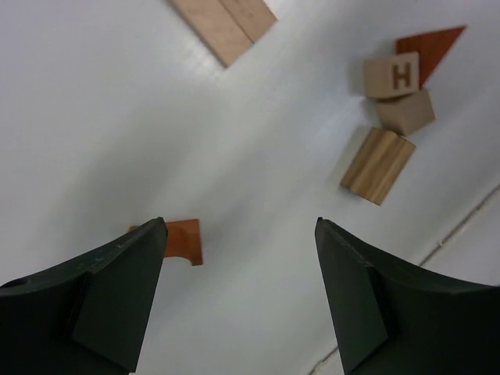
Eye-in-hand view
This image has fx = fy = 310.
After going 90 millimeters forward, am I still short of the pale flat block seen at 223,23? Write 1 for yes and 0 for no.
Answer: 1
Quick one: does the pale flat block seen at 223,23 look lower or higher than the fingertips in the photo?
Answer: The pale flat block seen at 223,23 is higher in the photo.
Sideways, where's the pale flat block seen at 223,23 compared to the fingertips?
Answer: Around 1.3 centimeters left.
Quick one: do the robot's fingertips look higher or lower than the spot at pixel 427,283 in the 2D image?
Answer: In the 2D image, the robot's fingertips appear higher than the spot at pixel 427,283.
